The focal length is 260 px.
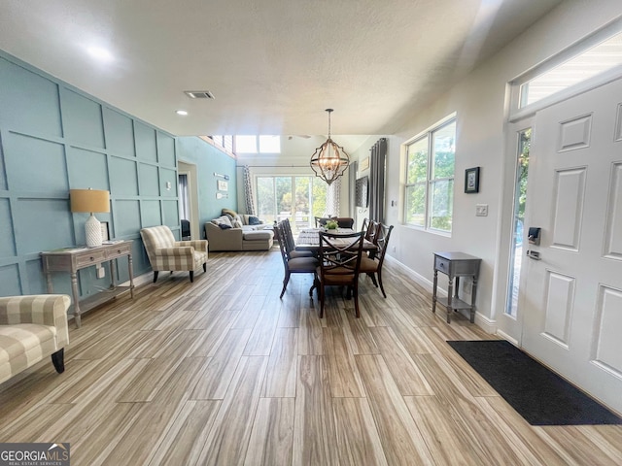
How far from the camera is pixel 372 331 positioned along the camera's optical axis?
2475 mm

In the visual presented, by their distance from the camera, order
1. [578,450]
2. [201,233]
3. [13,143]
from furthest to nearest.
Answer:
[201,233]
[13,143]
[578,450]

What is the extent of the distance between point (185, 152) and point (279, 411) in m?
5.74

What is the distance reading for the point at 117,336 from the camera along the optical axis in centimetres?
242

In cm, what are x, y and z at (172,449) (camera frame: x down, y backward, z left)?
(110, -130, 70)

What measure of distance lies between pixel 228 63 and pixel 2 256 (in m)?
2.58

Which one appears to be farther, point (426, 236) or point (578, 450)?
point (426, 236)

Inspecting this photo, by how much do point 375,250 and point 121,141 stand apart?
390 cm

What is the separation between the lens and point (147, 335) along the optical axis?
8.01ft

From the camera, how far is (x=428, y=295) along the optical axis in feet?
11.1

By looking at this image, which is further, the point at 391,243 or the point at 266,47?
the point at 391,243

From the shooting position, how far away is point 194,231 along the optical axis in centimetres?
659

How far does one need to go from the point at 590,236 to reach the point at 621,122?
65 centimetres

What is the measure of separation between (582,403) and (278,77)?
3485 mm

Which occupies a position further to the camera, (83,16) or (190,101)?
(190,101)

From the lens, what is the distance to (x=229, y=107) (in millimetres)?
3498

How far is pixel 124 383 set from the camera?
1782mm

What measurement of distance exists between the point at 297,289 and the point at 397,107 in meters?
2.94

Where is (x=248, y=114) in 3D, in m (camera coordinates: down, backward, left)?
(-1.76, -3.79, 0.93)

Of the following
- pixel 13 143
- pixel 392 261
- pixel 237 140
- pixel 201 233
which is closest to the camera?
pixel 13 143

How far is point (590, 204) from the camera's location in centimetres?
159

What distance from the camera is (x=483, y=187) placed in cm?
248

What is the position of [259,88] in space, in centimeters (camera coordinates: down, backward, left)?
(-165, -294, 58)
